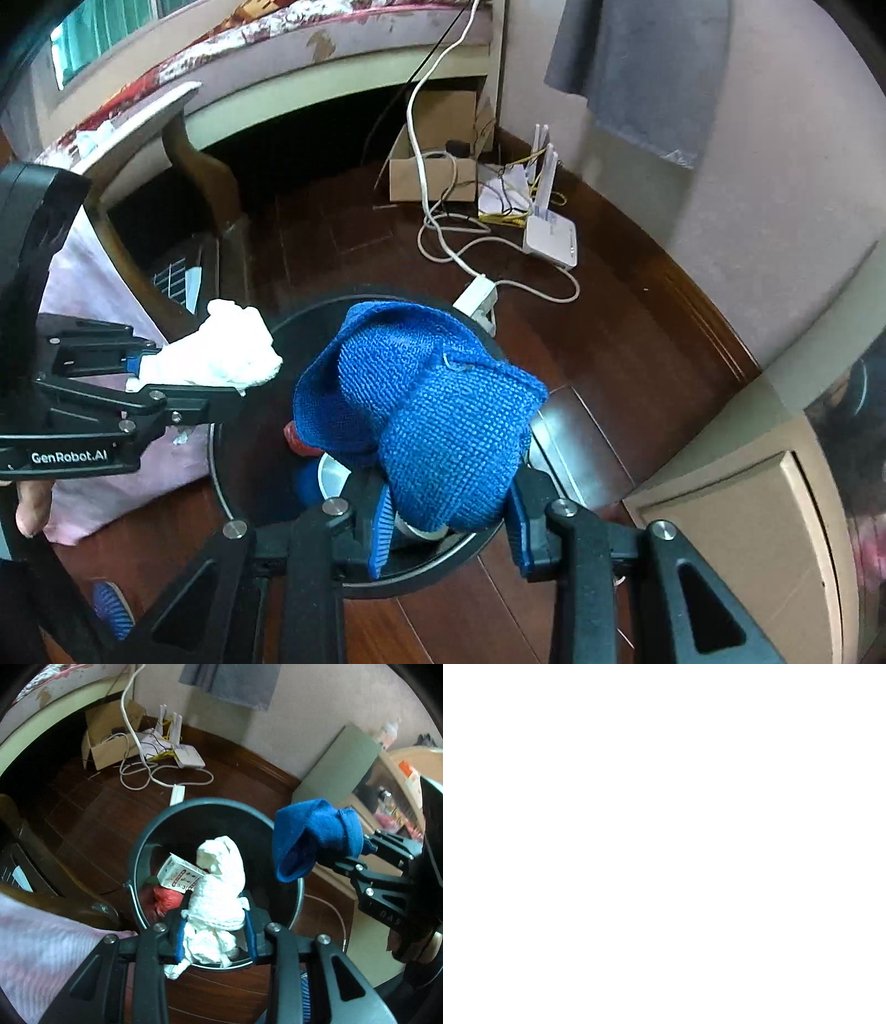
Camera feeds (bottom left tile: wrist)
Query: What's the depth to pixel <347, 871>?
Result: 11.2 centimeters
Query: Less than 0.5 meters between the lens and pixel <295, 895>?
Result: Yep
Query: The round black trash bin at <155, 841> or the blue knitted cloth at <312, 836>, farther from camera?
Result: The round black trash bin
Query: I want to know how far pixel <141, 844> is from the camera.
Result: 19.8 centimeters
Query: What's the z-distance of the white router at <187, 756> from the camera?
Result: 57.5 centimeters
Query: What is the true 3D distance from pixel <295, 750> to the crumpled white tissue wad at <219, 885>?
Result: 70.4 centimeters
